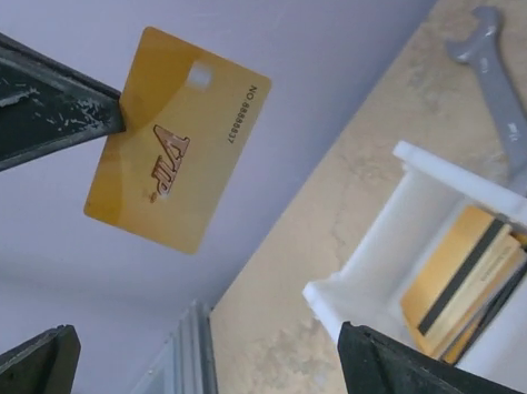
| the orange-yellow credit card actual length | 3 inches. |
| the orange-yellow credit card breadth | 2 inches. |
